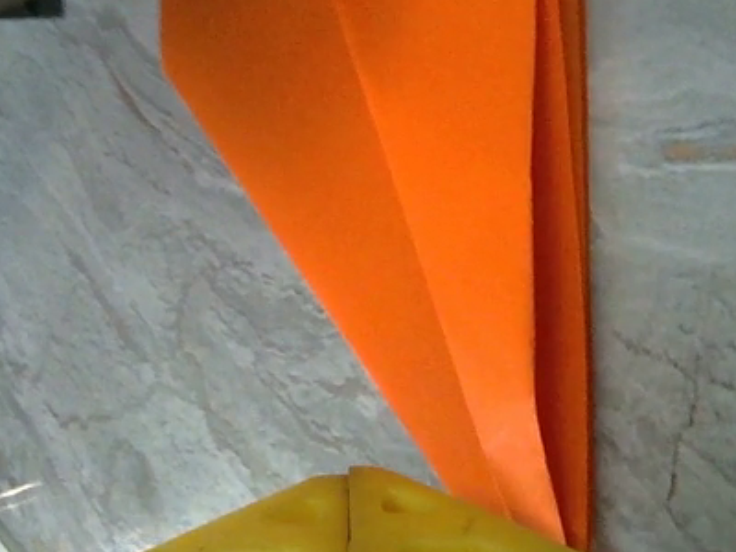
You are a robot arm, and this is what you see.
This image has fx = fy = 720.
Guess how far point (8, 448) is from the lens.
approximately 269 millimeters
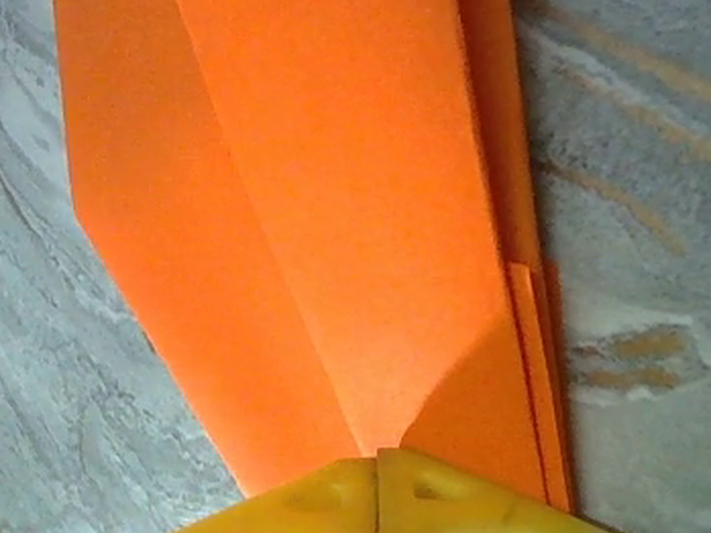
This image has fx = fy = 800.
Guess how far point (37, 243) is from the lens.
approximately 168 millimeters
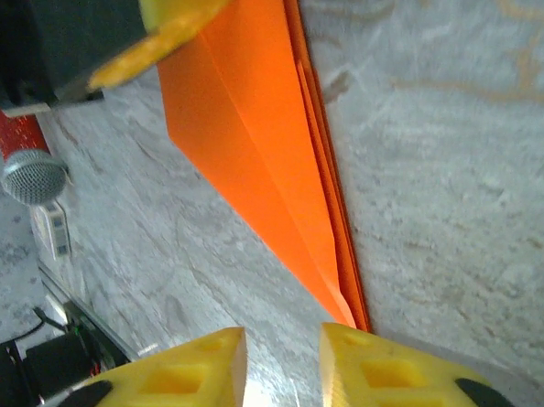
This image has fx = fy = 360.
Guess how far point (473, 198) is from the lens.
approximately 84 millimeters
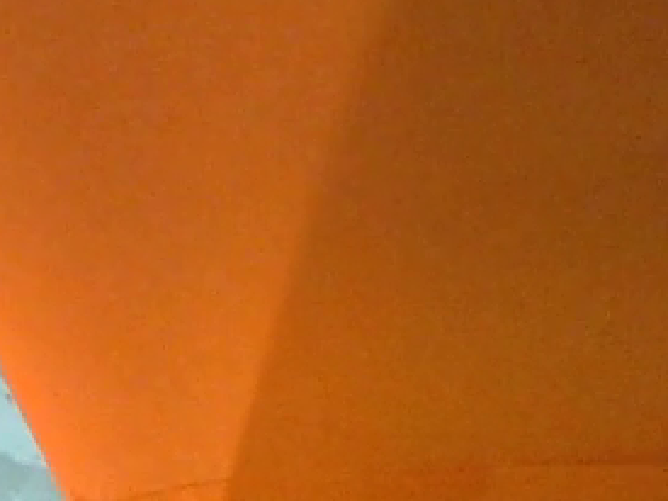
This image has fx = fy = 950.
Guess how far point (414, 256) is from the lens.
approximately 66 millimeters
